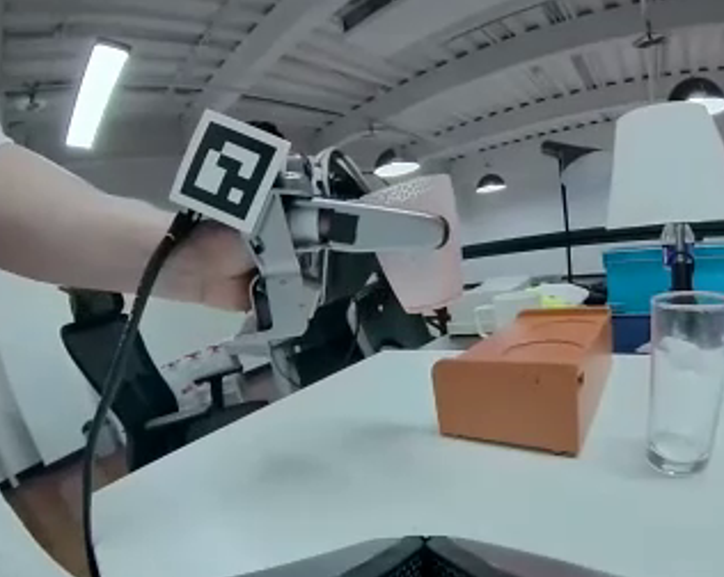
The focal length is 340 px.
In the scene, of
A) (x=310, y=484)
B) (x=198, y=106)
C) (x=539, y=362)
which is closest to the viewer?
(x=539, y=362)

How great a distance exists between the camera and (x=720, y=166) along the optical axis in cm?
31.8

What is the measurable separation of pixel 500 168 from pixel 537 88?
132.7 centimetres

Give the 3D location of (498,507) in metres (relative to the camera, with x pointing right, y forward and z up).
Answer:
(0.094, 0.200, -0.154)

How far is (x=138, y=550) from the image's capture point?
231mm

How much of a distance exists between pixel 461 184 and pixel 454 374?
5.588m

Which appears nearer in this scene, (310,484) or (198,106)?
(310,484)

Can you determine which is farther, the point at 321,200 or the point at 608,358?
the point at 608,358

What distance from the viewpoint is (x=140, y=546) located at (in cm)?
23.7

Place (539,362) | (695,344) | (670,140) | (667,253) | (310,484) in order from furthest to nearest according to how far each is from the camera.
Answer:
(667,253) > (670,140) > (310,484) > (539,362) > (695,344)

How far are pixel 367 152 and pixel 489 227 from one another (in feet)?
6.947

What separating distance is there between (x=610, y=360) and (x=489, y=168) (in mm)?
5407

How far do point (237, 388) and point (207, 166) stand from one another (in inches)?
69.80

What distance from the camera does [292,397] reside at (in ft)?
1.853

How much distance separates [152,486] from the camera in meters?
0.345

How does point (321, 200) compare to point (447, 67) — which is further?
point (447, 67)

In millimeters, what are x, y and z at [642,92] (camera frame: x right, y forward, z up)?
(3434, 3518, 2791)

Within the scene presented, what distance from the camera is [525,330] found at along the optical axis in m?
0.404

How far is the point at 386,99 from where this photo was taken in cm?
408.5

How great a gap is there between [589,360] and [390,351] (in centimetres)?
49.6

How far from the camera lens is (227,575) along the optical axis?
0.624ft

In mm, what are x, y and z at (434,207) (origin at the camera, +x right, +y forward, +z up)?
(53, 260, 62)

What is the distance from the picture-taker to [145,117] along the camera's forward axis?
11.044 ft
